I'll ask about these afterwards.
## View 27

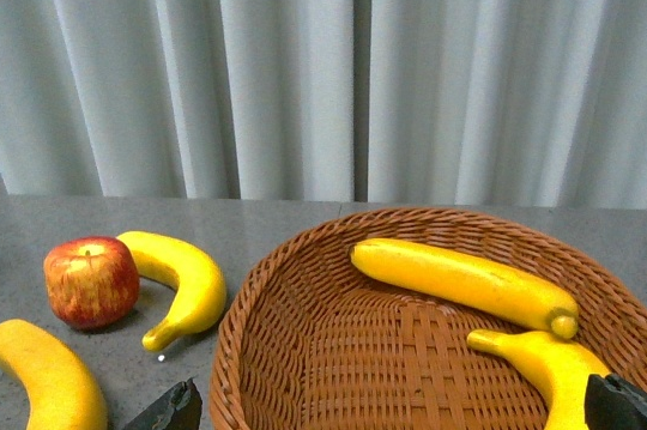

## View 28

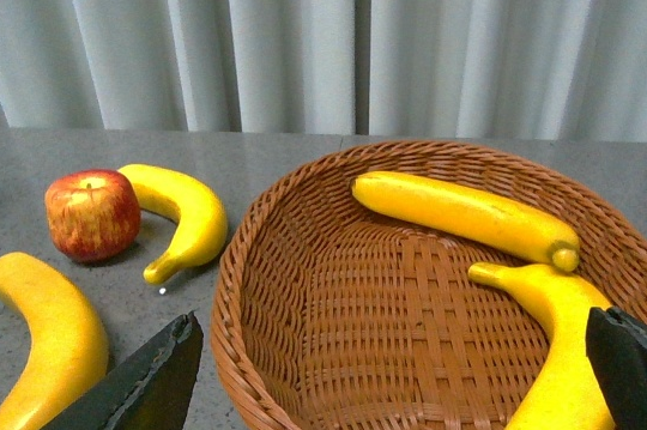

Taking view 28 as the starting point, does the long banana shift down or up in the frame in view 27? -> down
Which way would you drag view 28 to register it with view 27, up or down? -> down
